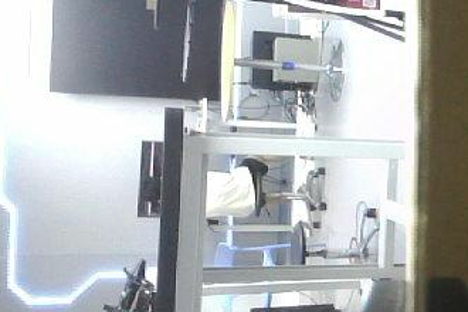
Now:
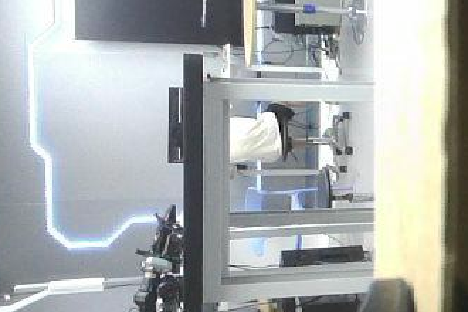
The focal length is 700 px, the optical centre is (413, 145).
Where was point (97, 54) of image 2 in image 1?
[70, 107]
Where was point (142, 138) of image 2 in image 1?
[112, 192]
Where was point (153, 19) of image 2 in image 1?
[130, 73]
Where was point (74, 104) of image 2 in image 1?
[44, 157]
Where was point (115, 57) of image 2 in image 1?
[89, 110]
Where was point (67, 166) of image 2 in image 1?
[33, 220]
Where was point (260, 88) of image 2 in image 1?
[236, 142]
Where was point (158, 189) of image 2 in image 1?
[126, 244]
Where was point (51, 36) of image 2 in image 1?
[24, 89]
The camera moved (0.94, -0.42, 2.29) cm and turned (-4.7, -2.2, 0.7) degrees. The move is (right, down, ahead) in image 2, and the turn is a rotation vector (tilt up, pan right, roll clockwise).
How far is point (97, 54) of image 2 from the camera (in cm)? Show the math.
Same point in image 1: (70, 107)
Lens distortion: small
With the camera's turn undone = (70, 107) rotated by (4.7, 2.2, -0.7) degrees = (100, 54)
Shift in x = 100 - 97 = 3 px, too small to triangulate
Depth by eye ~ 412.9 cm
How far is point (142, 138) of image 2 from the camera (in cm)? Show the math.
Same point in image 1: (112, 192)
Lens distortion: small
With the camera's turn undone = (112, 192) rotated by (4.7, 2.2, -0.7) degrees = (144, 138)
Shift in x = 144 - 142 = 2 px, too small to triangulate
Depth by eye ~ 429.6 cm
